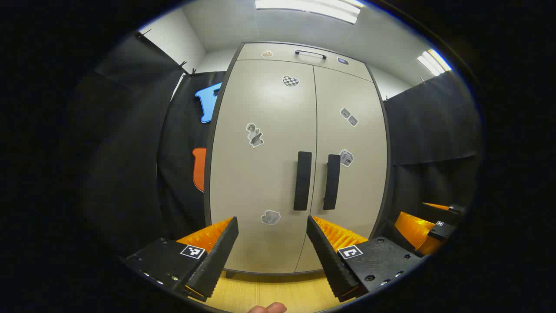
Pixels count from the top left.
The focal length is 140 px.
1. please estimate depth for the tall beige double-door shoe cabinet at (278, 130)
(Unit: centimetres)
About 30.8 cm from the camera.
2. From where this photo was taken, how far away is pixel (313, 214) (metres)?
Close to 0.304 m.
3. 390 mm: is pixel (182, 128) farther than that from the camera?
yep
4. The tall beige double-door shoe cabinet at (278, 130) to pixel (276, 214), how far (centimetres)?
Just about 22.0 cm.
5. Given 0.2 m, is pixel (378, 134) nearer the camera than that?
nope
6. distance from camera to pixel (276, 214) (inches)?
The depth is 11.7 in.
